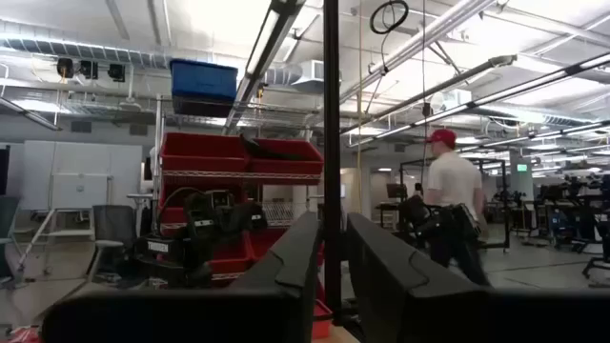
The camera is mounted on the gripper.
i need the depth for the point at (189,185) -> about 6.5 feet
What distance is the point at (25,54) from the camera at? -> about 12.2 feet
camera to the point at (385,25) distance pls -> about 10.2 feet
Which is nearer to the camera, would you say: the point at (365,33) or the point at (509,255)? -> the point at (365,33)
